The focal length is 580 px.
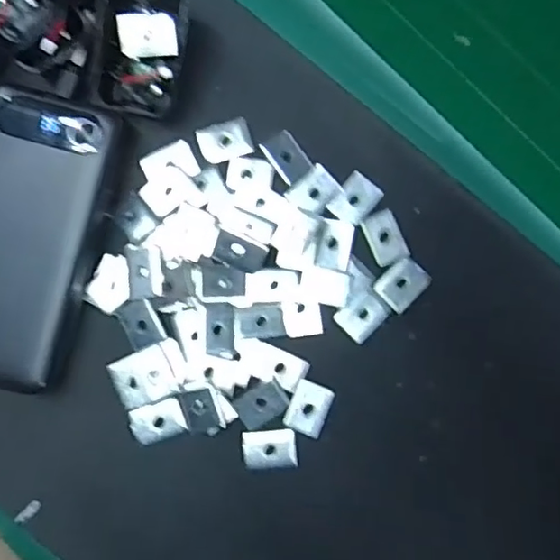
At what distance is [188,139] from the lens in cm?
33.1

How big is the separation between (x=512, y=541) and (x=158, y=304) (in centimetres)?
24.2

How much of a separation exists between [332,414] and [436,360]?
0.067 metres

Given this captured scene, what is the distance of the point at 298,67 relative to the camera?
0.342 metres

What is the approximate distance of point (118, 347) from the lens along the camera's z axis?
13.21 inches

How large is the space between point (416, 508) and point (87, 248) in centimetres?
23.2

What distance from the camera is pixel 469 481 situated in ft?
1.075

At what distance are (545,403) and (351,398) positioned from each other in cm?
11.1

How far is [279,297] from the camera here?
12.74 inches

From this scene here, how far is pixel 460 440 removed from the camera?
328 mm

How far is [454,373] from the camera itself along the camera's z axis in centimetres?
32.8

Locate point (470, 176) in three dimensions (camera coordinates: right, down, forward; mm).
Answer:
(112, -61, 330)

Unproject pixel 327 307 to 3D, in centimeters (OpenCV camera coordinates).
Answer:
(2.7, 1.5, 32.4)

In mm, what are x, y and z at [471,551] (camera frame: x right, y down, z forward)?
(109, 154, 328)

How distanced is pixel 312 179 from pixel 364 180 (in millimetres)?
30

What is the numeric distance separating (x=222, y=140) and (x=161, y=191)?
0.045 metres

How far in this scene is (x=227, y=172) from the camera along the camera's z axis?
329 millimetres

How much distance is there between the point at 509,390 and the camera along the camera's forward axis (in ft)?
1.065
